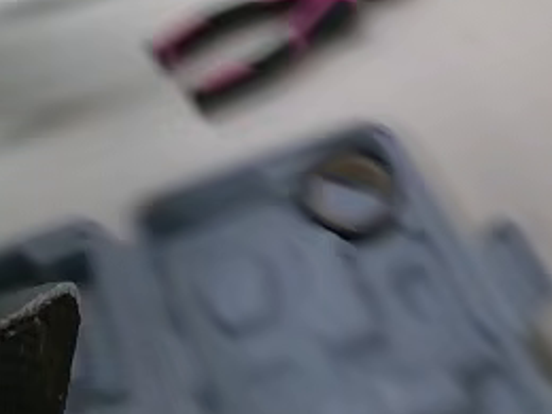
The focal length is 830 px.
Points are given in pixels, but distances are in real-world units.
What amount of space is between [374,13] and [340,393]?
229mm

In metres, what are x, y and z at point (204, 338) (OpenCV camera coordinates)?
(-0.027, 0.051, 0.321)

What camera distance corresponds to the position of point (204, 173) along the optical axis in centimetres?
35.9

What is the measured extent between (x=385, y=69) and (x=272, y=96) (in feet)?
0.192

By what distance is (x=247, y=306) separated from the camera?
328 mm

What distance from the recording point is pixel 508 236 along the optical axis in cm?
30.8

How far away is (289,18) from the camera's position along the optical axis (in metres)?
0.444

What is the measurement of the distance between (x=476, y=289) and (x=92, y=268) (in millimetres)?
155

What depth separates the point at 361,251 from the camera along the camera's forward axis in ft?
1.103

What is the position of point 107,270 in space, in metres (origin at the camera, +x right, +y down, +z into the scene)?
(-0.068, 0.026, 0.336)

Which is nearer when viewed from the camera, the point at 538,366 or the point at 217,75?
the point at 538,366

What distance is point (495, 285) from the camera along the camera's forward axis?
0.306 m

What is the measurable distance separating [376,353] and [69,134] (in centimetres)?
20.0

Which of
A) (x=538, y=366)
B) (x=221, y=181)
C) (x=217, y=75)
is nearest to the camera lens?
(x=538, y=366)

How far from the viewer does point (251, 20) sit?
1.464 feet

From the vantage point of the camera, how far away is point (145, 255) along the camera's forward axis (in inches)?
13.54

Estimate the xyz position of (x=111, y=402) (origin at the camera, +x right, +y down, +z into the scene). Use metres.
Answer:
(-0.061, 0.073, 0.307)

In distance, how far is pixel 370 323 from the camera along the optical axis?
0.313 m

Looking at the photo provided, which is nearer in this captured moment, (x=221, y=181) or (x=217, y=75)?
(x=221, y=181)

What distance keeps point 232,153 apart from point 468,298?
138mm

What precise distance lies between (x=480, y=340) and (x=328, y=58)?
0.608 feet

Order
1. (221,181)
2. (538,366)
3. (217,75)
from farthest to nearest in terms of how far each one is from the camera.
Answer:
1. (217,75)
2. (221,181)
3. (538,366)
